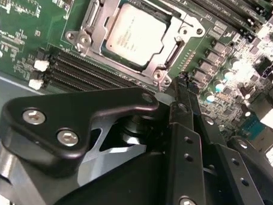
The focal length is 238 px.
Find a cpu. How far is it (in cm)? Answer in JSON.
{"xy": [135, 28], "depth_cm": 19.1}
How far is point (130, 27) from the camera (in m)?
0.191
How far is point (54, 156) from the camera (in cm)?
6.6
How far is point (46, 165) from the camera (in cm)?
6.8
